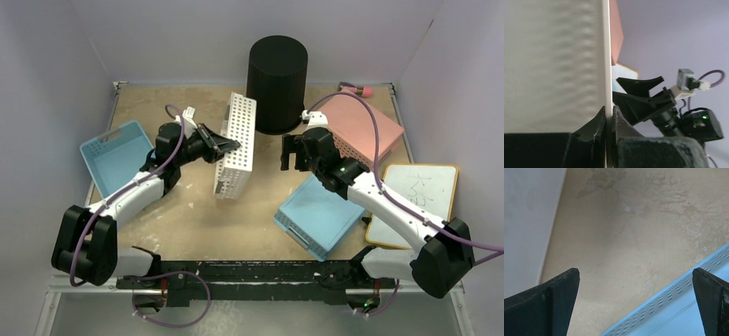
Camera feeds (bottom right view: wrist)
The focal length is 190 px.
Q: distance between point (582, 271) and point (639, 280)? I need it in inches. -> 3.8 in
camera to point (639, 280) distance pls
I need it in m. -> 0.307 m
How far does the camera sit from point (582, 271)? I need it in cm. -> 33.0 cm
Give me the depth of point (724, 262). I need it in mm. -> 210 mm
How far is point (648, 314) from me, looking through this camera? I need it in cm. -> 23.9 cm
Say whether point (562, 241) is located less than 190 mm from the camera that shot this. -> No
